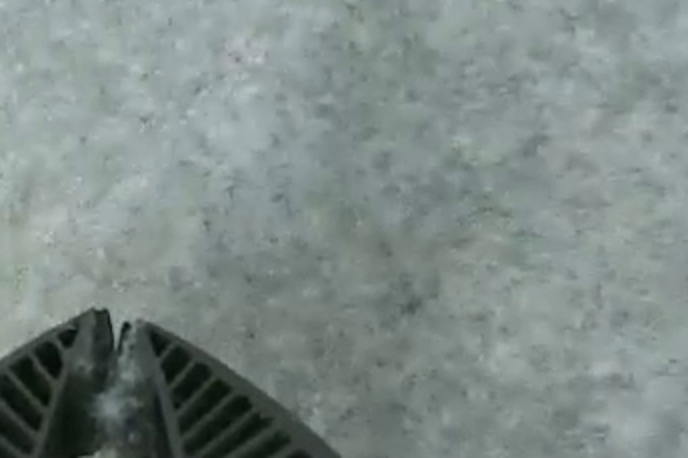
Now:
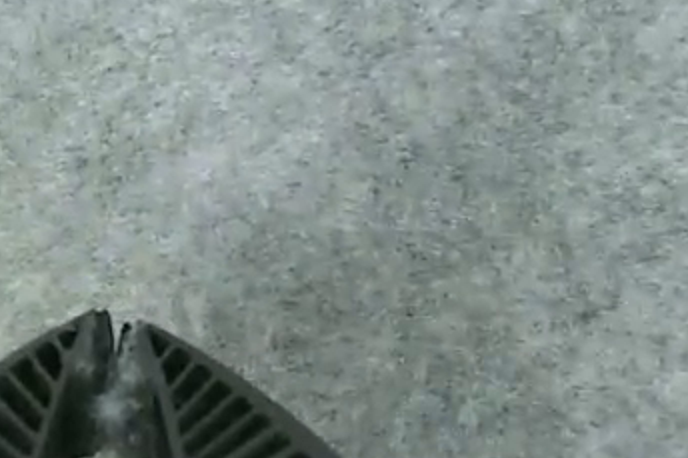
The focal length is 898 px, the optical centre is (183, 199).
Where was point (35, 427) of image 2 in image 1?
on the gripper
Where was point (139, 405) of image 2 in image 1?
on the gripper
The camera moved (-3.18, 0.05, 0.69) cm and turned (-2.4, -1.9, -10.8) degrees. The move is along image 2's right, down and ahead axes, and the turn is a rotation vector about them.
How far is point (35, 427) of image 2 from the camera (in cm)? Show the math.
Match in image 1: it moves with the camera, so can't triangulate
Estimated depth ~ 11.6 cm
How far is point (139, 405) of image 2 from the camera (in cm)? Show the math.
Match in image 1: it moves with the camera, so can't triangulate
Estimated depth ~ 12.6 cm
